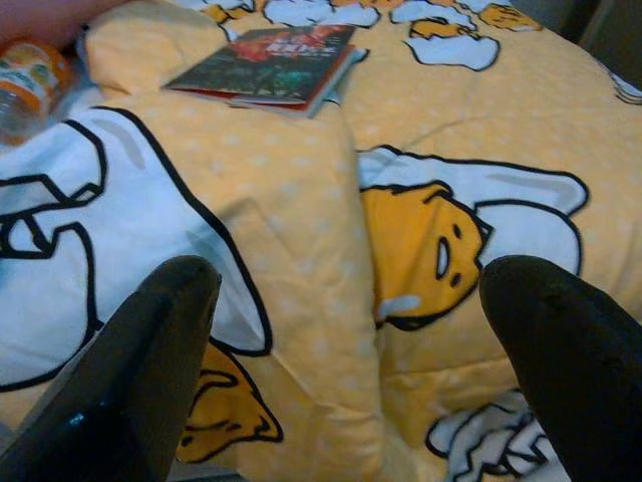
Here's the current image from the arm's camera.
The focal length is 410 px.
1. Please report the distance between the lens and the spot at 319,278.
24.7 cm
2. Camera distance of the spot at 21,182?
27.4 cm
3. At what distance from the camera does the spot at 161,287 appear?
7.8 cm
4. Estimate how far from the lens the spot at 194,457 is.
31.2 cm
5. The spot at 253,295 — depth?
24.9 cm
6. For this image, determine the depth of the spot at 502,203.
34.0 cm
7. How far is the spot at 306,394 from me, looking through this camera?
25.6 cm
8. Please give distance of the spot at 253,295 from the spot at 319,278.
4.2 cm
